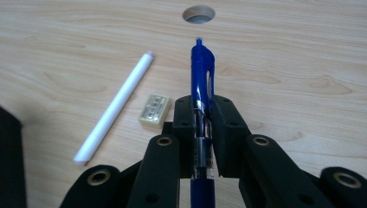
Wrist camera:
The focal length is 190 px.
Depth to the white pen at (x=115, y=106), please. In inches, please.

7.6

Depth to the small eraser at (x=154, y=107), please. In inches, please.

7.2

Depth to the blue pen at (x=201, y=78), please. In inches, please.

4.0

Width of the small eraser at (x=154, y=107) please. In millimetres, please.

24

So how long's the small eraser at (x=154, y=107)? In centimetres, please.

3.4

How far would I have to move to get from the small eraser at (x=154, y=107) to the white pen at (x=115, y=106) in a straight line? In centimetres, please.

4.2

